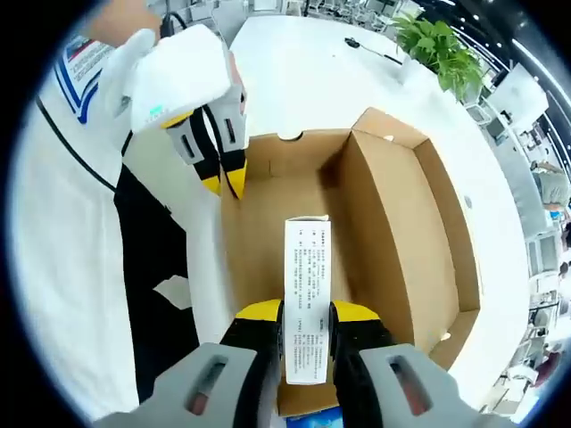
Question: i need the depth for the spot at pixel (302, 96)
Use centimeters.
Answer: 35.8cm.

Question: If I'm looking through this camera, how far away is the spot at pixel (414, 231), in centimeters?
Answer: 19.1cm.

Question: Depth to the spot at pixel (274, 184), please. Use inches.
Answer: 10.7in.

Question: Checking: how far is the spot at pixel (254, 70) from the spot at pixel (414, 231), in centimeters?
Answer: 52.4cm.

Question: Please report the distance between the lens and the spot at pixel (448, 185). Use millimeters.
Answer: 224mm.

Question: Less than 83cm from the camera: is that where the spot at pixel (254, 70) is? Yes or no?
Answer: Yes.

